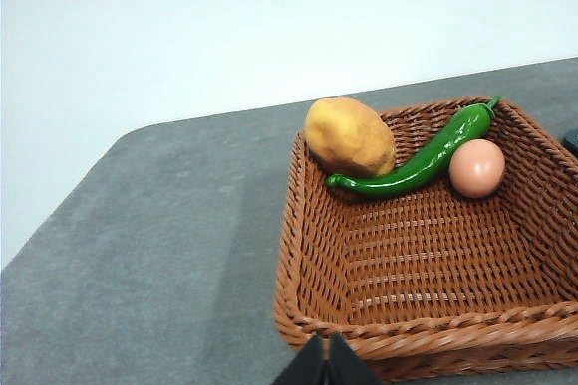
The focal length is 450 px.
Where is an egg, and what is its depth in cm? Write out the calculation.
Location: (476, 166)
Endpoints: (477, 139), (477, 197)
Size in the image = 197 - 139 = 58 px
Real size ≈ 4.8 cm
Distance from the camera = focal length * real size / size in the image = 450 * 4.8 / 58 = 37.2 cm
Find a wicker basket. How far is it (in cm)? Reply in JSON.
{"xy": [436, 283], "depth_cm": 30.0}
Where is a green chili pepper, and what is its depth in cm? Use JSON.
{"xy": [468, 124], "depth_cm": 38.9}
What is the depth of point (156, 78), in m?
0.67
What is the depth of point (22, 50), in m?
0.64
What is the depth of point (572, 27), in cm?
67.0
